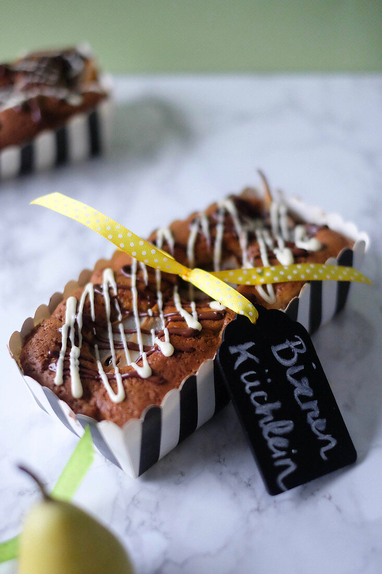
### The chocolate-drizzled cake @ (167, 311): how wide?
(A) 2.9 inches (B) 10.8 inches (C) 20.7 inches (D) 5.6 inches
(A)

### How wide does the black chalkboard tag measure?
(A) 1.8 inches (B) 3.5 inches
(A)

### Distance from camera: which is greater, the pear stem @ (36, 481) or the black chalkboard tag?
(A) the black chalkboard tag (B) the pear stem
(A)

